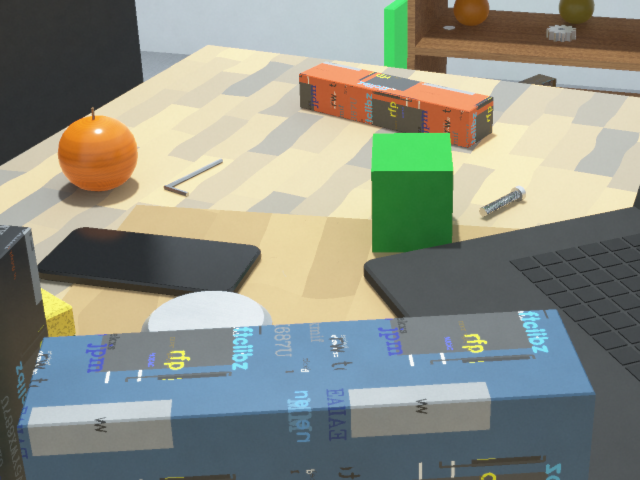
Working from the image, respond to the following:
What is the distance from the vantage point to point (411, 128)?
1.117m

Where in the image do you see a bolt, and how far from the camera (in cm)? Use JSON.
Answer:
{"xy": [504, 200], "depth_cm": 96.6}

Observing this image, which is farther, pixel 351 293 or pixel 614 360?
pixel 351 293

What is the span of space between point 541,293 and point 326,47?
312.6 cm

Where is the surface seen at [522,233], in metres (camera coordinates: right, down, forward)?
(0.155, -0.005, 0.902)

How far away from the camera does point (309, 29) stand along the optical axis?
12.671ft

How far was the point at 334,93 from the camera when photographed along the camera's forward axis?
45.58 inches

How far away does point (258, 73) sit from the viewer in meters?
1.290

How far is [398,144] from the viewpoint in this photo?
0.921 metres

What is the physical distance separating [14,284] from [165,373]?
0.391 feet

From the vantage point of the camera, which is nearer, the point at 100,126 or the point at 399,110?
the point at 100,126

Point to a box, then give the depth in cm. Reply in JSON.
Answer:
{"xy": [396, 102], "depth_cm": 111.5}

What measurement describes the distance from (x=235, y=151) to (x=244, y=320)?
0.524 m

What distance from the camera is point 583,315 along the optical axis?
31.13 inches

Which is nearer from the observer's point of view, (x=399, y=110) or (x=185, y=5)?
(x=399, y=110)

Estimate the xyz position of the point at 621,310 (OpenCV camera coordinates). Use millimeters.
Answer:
(204, 48, 797)

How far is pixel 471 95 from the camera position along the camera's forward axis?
3.625 feet

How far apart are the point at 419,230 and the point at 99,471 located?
473 millimetres

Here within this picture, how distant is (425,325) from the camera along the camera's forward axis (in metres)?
0.508
